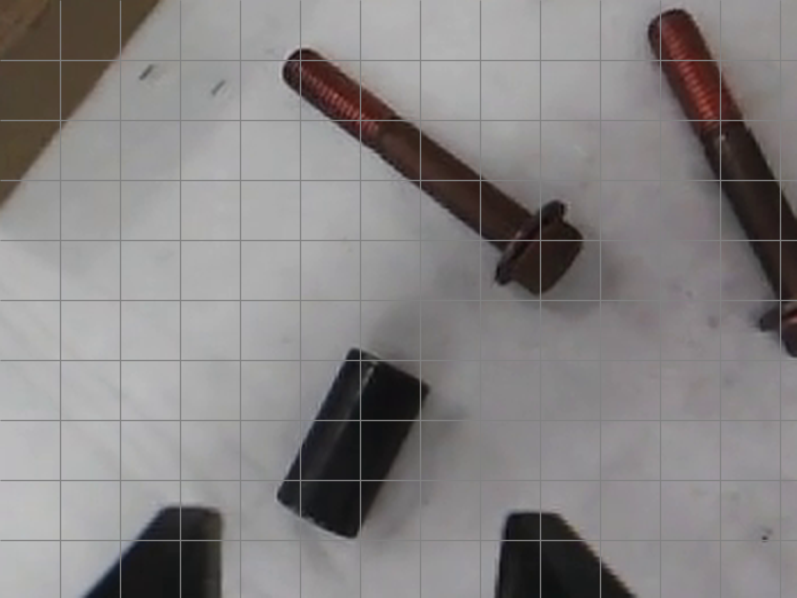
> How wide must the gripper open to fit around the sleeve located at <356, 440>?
about 1.8 cm
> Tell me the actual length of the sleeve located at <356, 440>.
about 3.3 cm
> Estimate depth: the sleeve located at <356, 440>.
about 21.6 cm
